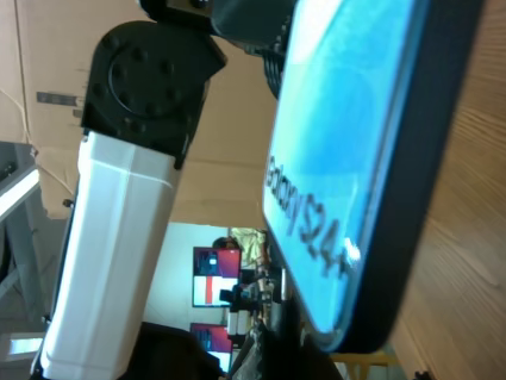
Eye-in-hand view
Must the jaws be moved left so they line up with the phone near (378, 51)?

no

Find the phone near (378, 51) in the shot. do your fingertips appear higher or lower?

lower

